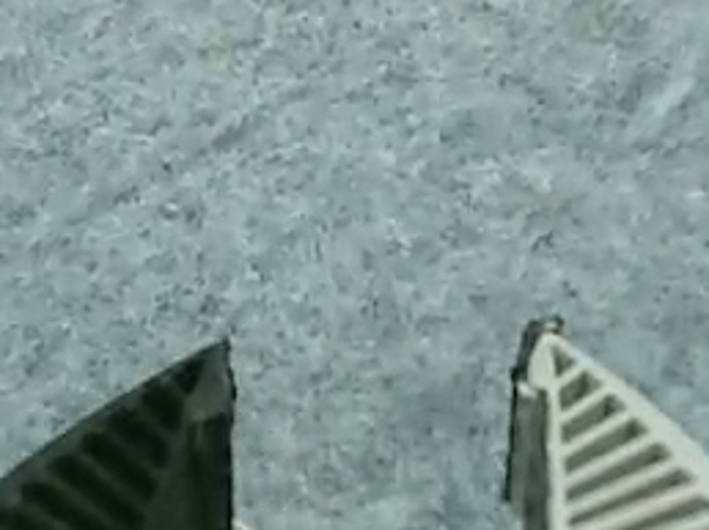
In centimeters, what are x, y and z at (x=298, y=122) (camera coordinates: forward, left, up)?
(16.9, 0.8, 2.0)

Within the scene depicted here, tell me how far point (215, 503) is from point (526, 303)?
0.056 m

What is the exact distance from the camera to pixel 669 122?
16.2cm

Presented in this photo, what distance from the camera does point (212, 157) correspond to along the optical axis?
17.0cm

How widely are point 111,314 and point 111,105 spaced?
0.029 m

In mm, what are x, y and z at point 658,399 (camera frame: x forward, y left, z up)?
(159, -38, -17)

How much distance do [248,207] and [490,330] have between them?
0.037 metres

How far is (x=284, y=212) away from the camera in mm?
168

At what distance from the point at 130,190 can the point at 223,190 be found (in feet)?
0.044

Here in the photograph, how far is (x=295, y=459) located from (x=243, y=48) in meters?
0.057

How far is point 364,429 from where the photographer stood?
16.3 cm

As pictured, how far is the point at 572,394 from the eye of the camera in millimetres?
122

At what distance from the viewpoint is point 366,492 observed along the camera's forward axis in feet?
0.532

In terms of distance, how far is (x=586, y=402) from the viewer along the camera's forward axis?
0.389 ft

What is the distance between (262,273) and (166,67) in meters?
0.033

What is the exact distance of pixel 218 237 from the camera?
0.553ft

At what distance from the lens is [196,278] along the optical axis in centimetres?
16.8

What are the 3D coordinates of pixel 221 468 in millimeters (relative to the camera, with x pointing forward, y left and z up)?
(125, 13, -20)
